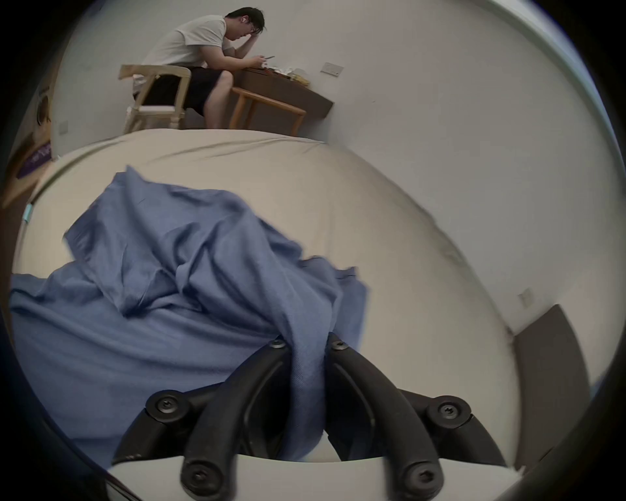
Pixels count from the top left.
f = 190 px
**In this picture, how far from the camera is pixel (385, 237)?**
49.5 cm

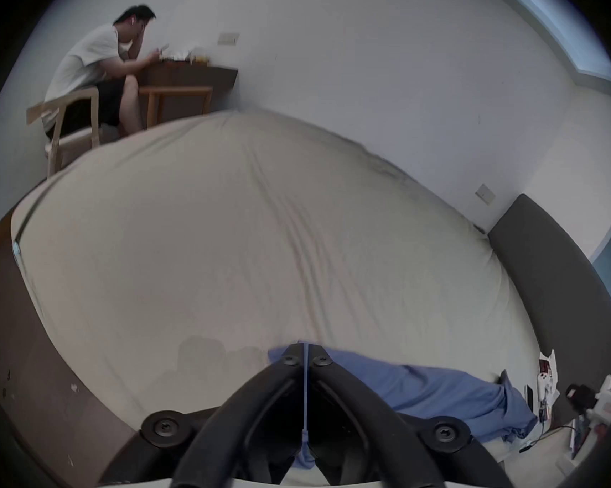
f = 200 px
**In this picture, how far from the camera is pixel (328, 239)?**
39.5 cm

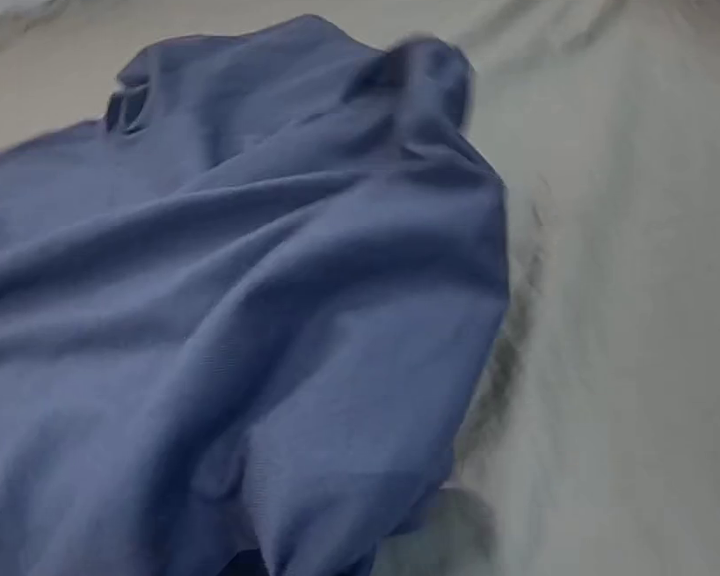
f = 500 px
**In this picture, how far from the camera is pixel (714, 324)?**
15.9 cm

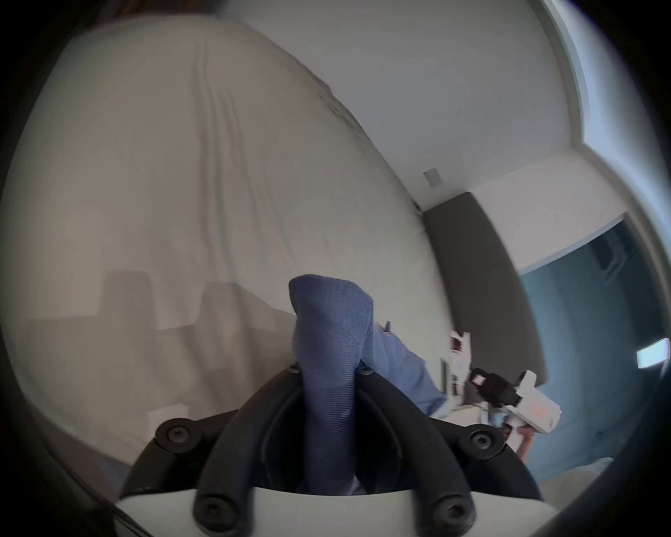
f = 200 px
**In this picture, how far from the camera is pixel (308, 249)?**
27.9 cm

